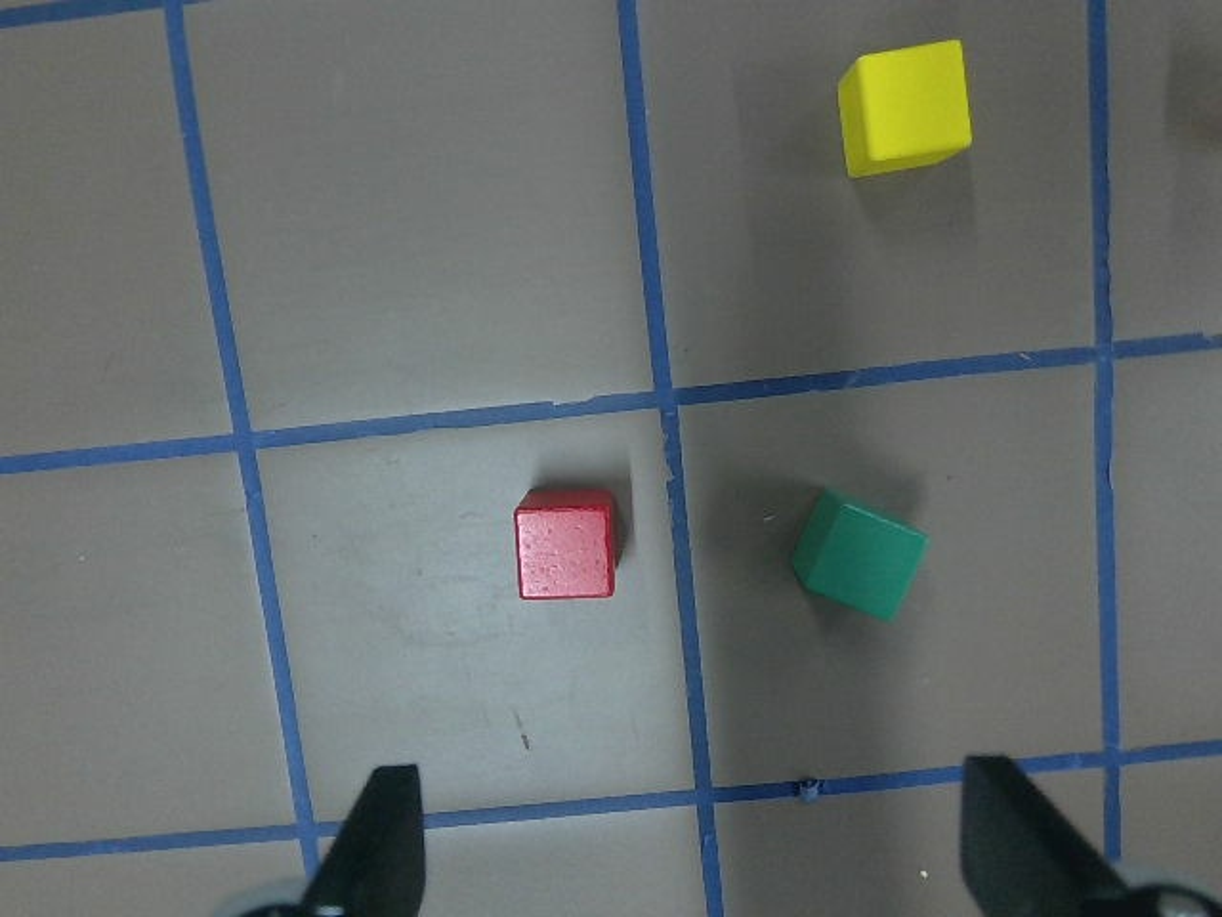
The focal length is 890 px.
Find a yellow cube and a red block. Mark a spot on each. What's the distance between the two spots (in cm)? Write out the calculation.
Yellow cube: pixel (905, 119), depth ≈ 42.0 cm
Red block: pixel (566, 526), depth ≈ 45.5 cm
Offset in the image plane ≈ 25.3 cm
Depth offset = 45.5 - 42.0 = 3.5 cm
Straight-line distance = sqrt(offset in the image plane^2 + depth offset^2) = sqrt(25.3^2 + 3.5^2) = 25.5 cm
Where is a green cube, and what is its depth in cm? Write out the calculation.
Location: (860, 558)
Opposite edges: (804, 533), (910, 582)
Size in the image = sqrt((910 - 804)^2 + (582 - 533)^2) = 117 px
Physical size ≈ 5.9 cm
Distance = focal length * physical size / size in the image = 890 * 5.9 / 117 = 44.9 cm
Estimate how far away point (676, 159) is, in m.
0.463
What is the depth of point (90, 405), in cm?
49.3
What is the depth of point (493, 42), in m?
0.452
